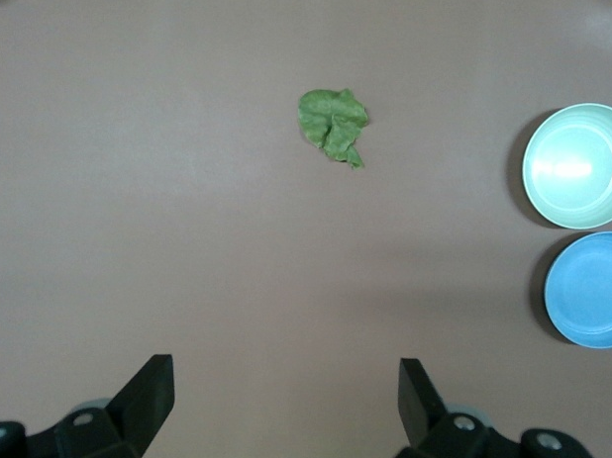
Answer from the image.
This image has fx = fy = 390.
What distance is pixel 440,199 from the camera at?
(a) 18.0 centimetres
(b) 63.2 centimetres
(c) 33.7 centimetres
(b)
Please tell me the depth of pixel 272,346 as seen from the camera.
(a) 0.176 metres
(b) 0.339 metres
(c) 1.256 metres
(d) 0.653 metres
(d)
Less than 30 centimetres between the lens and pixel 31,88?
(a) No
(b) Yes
(a)
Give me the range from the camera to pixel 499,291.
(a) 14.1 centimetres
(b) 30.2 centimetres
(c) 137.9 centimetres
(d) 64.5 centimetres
(d)
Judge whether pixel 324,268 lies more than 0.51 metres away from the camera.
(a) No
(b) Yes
(b)
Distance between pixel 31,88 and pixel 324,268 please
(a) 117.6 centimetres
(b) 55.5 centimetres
(b)
